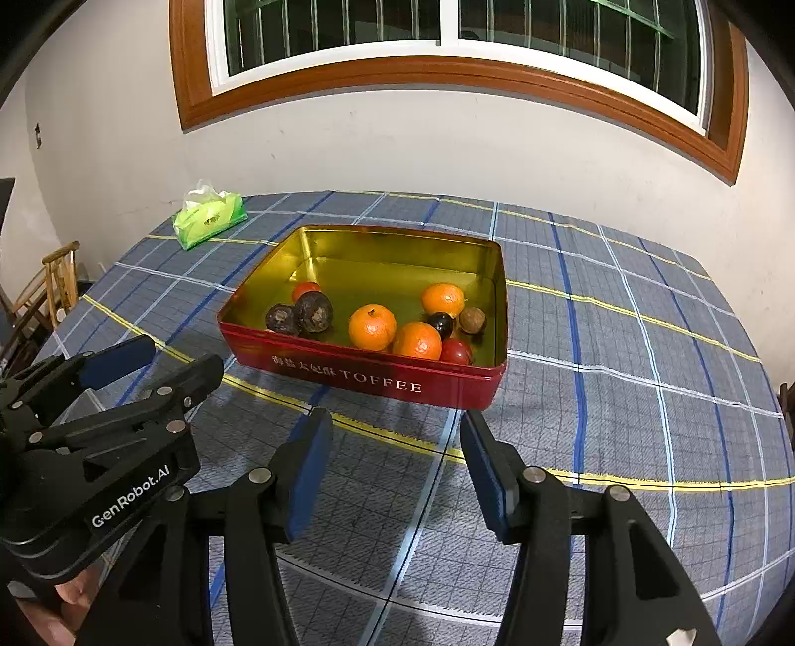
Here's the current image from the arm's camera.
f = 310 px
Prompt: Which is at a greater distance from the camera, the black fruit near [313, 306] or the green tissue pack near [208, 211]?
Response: The green tissue pack is the farther one.

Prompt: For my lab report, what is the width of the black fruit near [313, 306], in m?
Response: roughly 0.04 m

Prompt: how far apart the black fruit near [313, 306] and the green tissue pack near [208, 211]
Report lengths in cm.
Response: About 36 cm apart.

